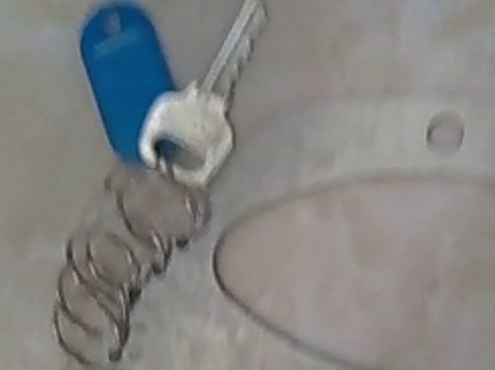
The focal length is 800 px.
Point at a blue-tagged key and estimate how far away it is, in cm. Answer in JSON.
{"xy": [122, 49], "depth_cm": 21.9}
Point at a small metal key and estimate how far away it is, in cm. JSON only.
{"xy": [188, 124], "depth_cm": 21.7}
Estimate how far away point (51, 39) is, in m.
0.232
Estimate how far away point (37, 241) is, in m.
0.230
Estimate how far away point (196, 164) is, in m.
0.216
